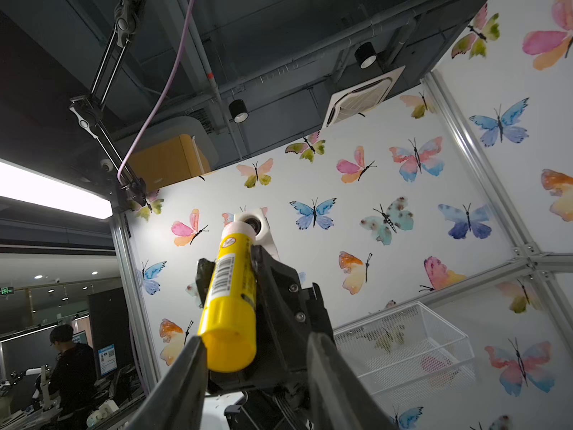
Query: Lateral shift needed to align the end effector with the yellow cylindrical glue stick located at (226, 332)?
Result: 0.4 inches to the left
